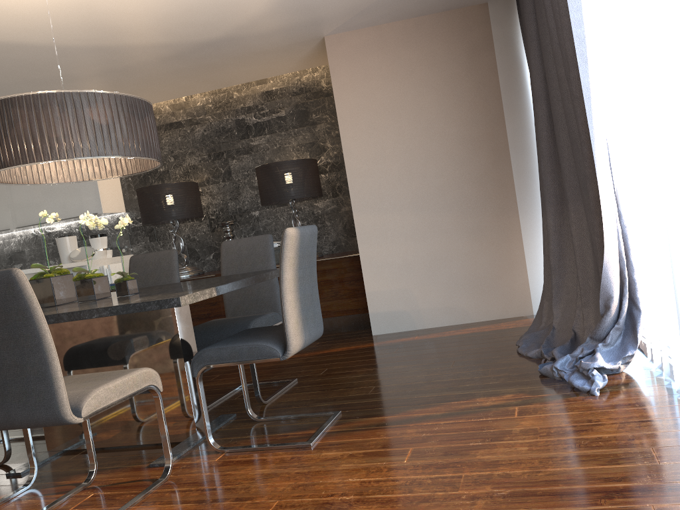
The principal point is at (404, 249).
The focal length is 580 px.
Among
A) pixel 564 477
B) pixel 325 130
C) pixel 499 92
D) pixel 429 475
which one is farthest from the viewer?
pixel 325 130

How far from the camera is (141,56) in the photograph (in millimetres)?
4575

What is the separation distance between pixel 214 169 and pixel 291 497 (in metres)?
4.69

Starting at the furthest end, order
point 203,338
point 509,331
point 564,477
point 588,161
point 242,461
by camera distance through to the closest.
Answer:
point 509,331
point 203,338
point 588,161
point 242,461
point 564,477

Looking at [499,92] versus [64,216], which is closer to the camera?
[499,92]

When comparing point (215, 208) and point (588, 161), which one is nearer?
point (588, 161)

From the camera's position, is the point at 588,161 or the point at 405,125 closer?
the point at 588,161

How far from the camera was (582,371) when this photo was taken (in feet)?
9.23

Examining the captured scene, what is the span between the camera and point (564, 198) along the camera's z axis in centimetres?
366

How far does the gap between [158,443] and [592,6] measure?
3.03m

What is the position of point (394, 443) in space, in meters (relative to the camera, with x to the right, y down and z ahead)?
(-0.04, 0.82, 2.46)

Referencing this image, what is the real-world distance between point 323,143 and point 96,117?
3.30 m

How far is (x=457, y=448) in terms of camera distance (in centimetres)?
230

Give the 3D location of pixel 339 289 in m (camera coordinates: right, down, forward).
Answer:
(-0.58, 0.36, 5.22)

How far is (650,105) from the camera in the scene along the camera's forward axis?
7.80ft

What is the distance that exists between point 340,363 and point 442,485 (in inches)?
84.1

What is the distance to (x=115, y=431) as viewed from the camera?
2.94m

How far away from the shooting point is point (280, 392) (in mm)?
3524

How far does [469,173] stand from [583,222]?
150 centimetres

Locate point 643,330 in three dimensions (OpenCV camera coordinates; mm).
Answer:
(1225, 416, 2997)

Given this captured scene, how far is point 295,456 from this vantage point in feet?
8.14

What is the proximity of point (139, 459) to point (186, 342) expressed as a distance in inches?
22.5

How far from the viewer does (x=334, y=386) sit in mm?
3504
